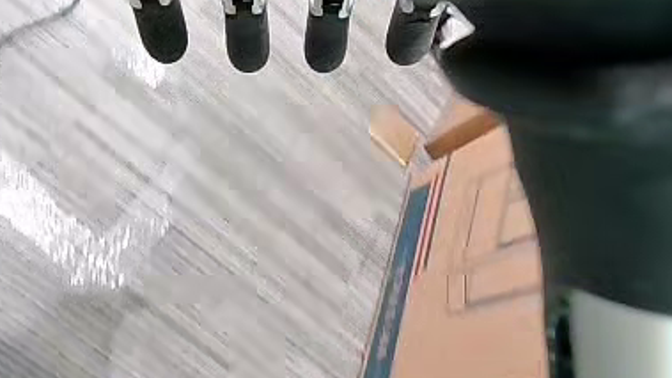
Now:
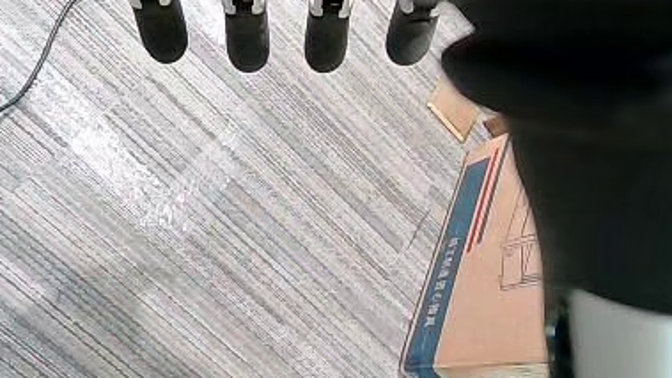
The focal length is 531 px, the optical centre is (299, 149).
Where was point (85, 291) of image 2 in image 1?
[12, 359]
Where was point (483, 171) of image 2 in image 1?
[425, 195]
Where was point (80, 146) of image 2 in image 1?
[2, 203]
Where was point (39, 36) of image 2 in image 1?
out of view
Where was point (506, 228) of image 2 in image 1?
[449, 253]
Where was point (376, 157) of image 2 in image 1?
[320, 188]
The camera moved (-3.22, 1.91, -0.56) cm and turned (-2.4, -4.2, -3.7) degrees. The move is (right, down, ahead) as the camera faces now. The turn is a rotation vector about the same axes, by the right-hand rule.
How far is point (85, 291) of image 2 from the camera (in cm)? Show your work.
In image 1: (12, 359)
Lens distortion: small
Corrected for the turn = (12, 359) rotated by (2.4, 4.2, 3.7) degrees = (53, 310)
Disparity in x = 53 - 85 = -32 px
Pixels from centre = 53 - 299 = -246 px
Depth = (focal length · move right - pixels from centre · move ahead) / disparity = (531 · (-3.22) - (-246) · (-0.56)) / (-32) = (-1709.82 - 137.76) / (-32) = -1847.58 / (-32) = 57.7 cm
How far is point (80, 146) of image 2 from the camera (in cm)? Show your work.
In image 1: (2, 203)
Lens distortion: small
Corrected for the turn = (2, 203) rotated by (2.4, 4.2, 3.7) degrees = (50, 162)
Disparity in x = 50 - 80 = -30 px
Pixels from centre = 50 - 299 = -249 px
Depth = (focal length · move right - pixels from centre · move ahead) / disparity = (531 · (-3.22) - (-249) · (-0.56)) / (-30) = (-1709.82 - 139.44) / (-30) = -1849.26 / (-30) = 61.6 cm
